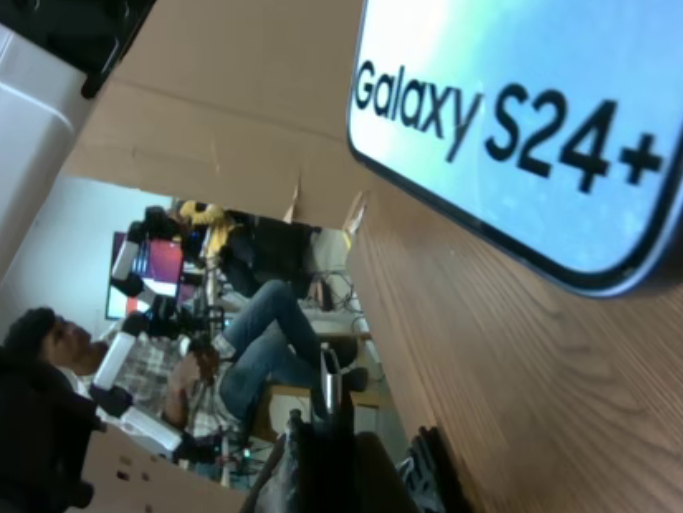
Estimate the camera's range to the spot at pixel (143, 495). 0.300 meters.
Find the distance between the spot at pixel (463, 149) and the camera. 0.071 meters.
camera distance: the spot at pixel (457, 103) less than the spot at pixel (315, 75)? Yes.
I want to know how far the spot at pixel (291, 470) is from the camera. 0.074 meters.
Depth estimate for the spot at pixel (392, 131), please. 0.090 meters.
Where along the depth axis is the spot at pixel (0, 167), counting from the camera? 0.190 meters.
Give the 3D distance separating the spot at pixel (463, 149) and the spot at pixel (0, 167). 0.181 meters.
